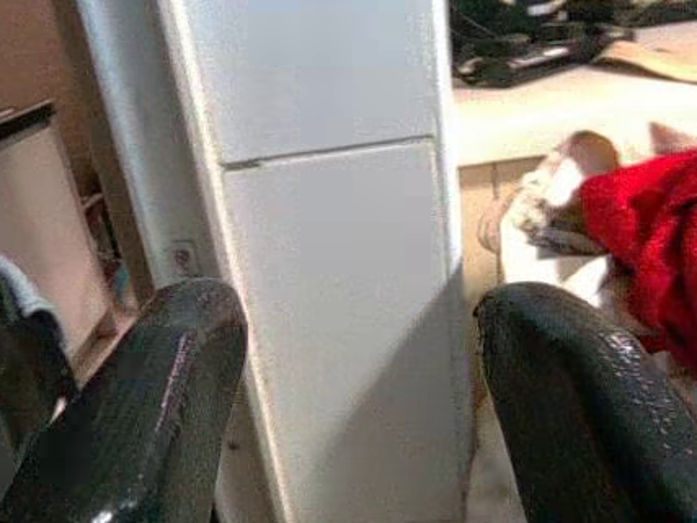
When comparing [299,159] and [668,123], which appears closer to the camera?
[299,159]

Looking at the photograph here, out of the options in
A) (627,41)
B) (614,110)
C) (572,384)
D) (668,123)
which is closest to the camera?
(572,384)

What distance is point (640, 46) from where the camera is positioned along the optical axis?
2.714ft

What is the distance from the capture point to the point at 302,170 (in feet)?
1.277

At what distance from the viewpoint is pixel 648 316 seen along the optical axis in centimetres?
31.0

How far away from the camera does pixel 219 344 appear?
0.281 ft

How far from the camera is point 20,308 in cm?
31.9

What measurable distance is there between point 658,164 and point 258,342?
26.8 centimetres

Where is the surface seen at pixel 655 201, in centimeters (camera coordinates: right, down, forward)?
(16.8, -3.3, 37.0)

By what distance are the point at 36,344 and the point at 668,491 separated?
1.056 ft

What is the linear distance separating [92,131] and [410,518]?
0.360 meters

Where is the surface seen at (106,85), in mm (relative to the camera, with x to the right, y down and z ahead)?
(-132, -96, 351)

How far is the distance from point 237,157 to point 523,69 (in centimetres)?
53.6

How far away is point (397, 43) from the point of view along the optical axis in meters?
0.362

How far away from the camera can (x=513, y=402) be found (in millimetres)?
93

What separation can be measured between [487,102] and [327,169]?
0.388m

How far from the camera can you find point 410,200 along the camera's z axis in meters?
0.402

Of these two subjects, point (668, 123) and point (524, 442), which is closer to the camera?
point (524, 442)

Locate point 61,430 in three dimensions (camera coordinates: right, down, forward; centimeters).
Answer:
(-2.9, 1.7, 6.4)

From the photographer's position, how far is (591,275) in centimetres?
35.5

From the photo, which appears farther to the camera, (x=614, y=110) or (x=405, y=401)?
(x=614, y=110)

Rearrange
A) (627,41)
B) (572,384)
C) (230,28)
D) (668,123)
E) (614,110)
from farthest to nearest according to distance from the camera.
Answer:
(627,41) > (614,110) > (668,123) > (230,28) > (572,384)

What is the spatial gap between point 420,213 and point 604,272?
0.362ft
